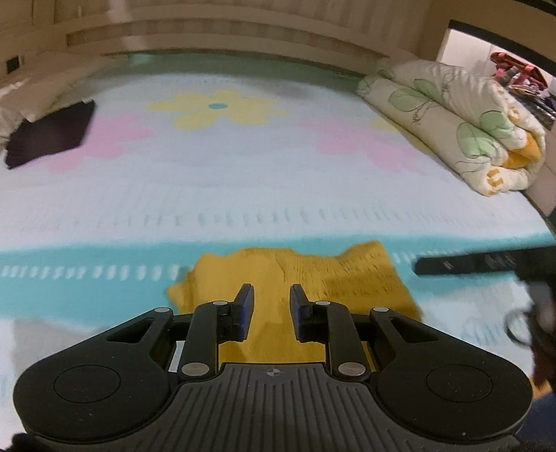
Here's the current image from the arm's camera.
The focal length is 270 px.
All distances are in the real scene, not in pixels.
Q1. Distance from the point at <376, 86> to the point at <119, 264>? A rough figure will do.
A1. Around 94 cm.

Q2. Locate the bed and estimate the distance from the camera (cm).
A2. <276, 191>, 38 cm

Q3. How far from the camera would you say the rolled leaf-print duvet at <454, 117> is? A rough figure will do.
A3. Maybe 57 cm.

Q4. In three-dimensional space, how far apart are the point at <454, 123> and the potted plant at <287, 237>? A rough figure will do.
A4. I don't see any potted plant in this image.

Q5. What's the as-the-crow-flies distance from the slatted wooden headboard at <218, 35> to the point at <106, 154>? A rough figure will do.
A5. Roughly 87 cm in a straight line.

